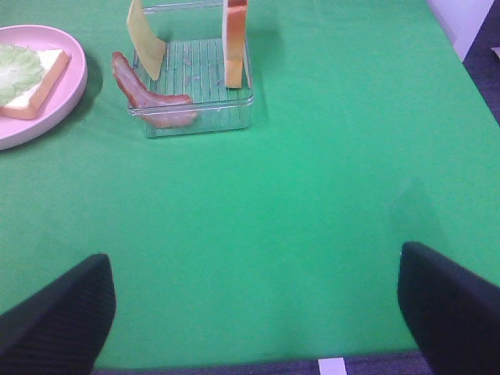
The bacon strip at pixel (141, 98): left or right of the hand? left
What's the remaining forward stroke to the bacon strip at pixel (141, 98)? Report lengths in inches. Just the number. 12.7
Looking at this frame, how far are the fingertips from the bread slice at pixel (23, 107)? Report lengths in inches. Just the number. 16.5
